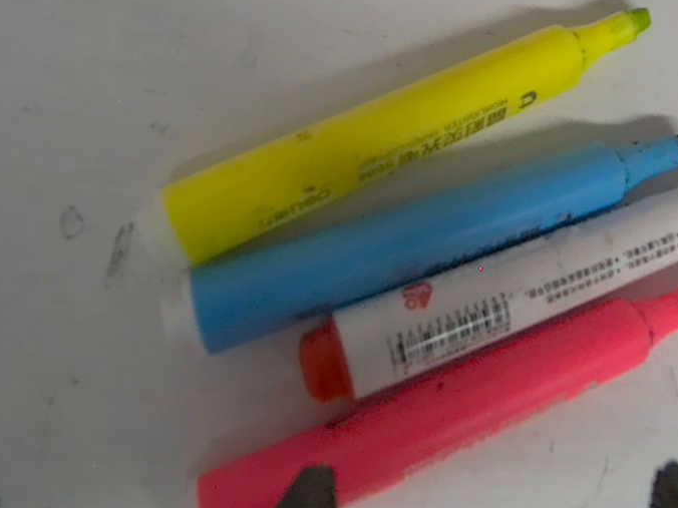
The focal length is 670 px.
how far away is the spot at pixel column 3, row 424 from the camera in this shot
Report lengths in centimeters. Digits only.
14.6

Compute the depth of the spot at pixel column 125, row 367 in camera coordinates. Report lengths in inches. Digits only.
5.8

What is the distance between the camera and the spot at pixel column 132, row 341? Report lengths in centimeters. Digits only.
14.8

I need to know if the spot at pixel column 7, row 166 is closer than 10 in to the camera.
Yes.

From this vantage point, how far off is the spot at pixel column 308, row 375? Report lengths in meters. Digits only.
0.140

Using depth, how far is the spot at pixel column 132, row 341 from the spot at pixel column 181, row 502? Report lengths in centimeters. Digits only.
3.0

